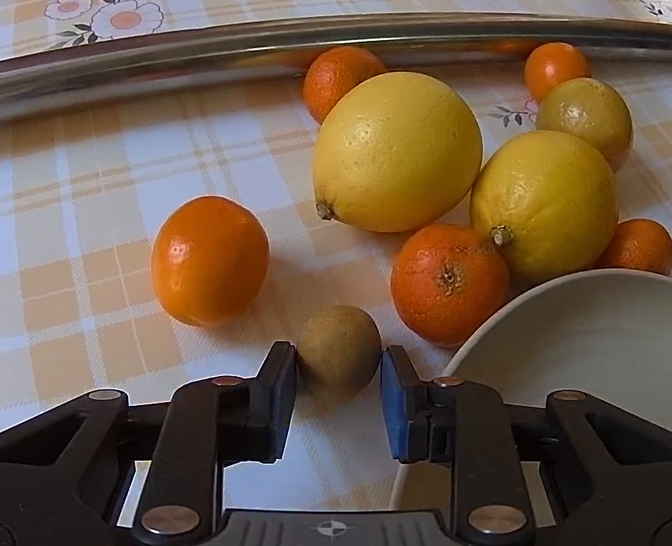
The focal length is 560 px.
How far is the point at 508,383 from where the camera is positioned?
172mm

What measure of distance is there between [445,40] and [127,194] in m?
0.164

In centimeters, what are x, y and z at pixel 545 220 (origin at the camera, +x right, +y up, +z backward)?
(6.9, 1.6, -17.3)

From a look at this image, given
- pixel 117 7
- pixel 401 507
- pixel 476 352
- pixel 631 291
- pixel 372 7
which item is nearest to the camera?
pixel 401 507

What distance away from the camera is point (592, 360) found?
0.187 m

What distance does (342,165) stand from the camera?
178mm

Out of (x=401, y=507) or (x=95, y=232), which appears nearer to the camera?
(x=401, y=507)

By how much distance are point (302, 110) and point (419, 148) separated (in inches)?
3.14

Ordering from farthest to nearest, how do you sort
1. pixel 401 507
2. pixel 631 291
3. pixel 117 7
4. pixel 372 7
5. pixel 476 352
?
pixel 372 7 > pixel 117 7 > pixel 631 291 > pixel 476 352 > pixel 401 507

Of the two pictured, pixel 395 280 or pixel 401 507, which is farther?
pixel 395 280

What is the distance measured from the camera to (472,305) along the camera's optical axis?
0.544 ft

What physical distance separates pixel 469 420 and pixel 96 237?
149mm

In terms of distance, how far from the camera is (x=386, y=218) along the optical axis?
7.26 inches

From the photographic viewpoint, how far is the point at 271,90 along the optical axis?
23.9 centimetres

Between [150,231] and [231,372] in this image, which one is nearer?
[231,372]

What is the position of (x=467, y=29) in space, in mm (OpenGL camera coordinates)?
(66, 120, -251)

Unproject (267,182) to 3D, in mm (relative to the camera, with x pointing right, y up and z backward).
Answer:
(-27, 35, -212)

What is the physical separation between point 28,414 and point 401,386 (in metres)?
0.116

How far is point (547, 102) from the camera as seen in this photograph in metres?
0.232

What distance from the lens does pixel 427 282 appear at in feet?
0.552

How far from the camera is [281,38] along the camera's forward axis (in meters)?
0.220

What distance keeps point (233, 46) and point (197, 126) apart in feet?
0.121

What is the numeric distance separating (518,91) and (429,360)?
16.8 centimetres
